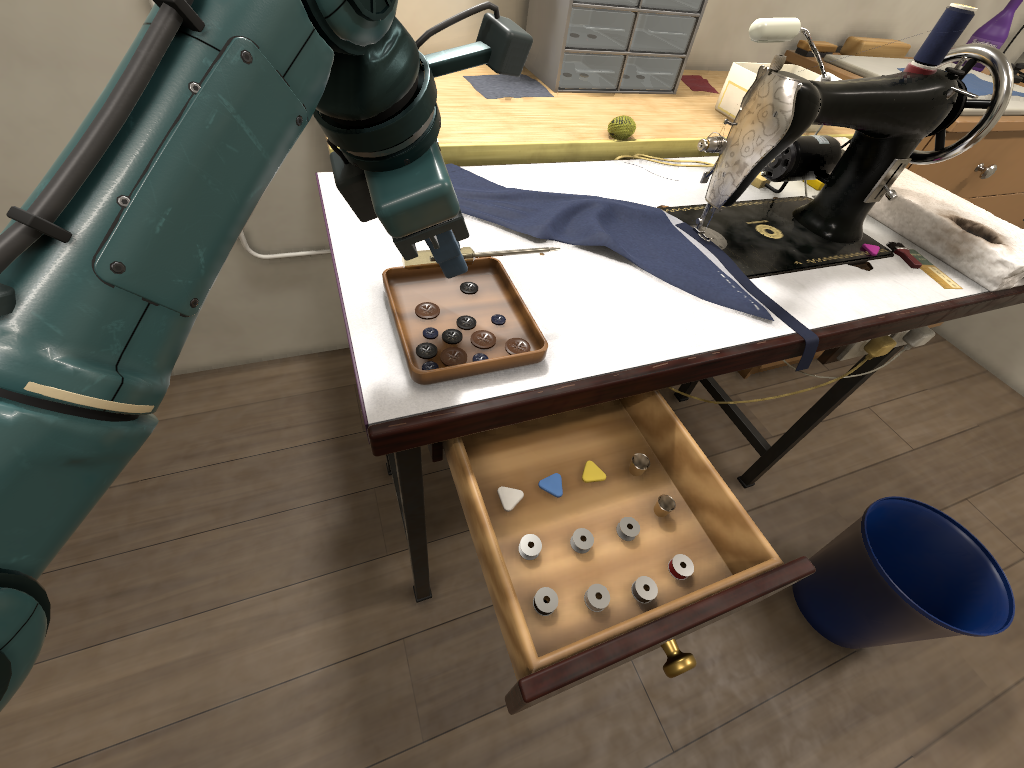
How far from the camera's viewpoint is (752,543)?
0.395 metres

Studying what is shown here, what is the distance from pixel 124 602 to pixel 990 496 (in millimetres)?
2294

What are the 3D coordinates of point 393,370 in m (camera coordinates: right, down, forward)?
(-0.106, -0.012, 0.399)

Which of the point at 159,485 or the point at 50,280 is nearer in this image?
the point at 50,280

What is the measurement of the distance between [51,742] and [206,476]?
514 mm

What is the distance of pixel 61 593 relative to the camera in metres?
0.904

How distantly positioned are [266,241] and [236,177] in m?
1.081

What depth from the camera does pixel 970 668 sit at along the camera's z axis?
1018mm

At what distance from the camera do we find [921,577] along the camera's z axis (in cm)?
98.3

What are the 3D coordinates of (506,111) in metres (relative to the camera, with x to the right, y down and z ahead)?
(-0.010, -0.485, 0.789)

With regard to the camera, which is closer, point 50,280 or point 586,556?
point 50,280

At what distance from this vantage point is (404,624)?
0.940 metres

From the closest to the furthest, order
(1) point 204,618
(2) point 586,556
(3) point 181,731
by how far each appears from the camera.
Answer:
(2) point 586,556 < (3) point 181,731 < (1) point 204,618

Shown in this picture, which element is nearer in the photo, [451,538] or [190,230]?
[190,230]

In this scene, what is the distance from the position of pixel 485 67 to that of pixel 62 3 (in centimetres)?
70.6

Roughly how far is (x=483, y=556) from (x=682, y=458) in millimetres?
228

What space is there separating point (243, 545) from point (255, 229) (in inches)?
29.11

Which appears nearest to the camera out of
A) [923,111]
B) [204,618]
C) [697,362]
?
[697,362]

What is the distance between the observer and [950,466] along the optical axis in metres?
1.410

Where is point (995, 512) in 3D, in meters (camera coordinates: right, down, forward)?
(1.432, 0.380, 1.314)

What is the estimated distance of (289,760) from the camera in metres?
0.781

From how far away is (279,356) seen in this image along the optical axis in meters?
1.367

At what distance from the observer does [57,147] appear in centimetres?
83.2
